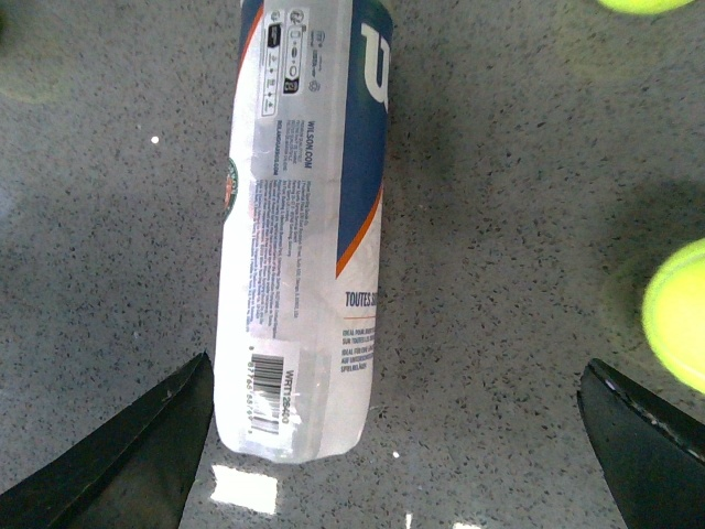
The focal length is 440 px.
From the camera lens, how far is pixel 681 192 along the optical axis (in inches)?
7.92

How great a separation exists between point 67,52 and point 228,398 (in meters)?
0.29

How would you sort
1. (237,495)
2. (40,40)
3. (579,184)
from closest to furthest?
(579,184) < (237,495) < (40,40)

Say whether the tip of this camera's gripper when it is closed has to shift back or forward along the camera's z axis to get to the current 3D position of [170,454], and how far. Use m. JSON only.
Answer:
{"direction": "back", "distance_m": 0.020}

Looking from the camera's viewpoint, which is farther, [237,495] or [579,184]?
[237,495]

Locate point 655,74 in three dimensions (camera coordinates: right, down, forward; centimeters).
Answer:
(14.6, -9.4, 20.9)

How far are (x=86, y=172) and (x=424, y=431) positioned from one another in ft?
0.91

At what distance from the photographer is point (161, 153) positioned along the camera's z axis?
11.21 inches

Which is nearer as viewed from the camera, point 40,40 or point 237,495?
point 237,495

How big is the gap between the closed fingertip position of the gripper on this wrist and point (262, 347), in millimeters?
89

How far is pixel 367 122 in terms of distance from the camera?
190mm

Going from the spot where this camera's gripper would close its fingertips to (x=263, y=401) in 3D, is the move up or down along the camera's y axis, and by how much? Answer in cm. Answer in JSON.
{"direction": "down", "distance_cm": 3.1}

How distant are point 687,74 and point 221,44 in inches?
10.15

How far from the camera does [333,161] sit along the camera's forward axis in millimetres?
182

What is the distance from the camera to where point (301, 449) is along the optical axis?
0.578 ft

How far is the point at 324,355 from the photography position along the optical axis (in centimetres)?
17.8

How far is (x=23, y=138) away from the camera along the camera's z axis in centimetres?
31.9

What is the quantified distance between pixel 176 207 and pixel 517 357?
0.720 feet

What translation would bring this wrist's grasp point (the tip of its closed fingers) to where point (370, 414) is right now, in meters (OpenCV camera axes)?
(0.002, 0.056, 0.136)

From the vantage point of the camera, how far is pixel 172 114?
28.5cm

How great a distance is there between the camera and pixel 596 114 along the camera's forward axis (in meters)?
0.21

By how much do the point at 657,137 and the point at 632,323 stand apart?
0.09 meters

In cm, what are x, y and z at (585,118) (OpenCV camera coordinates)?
(11.5, -7.5, 21.6)

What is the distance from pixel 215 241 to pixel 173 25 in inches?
5.97

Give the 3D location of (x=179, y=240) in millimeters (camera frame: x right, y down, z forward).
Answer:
(-110, -18, 276)

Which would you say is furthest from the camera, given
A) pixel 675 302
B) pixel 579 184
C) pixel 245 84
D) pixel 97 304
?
pixel 97 304

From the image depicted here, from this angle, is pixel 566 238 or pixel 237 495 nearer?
pixel 566 238
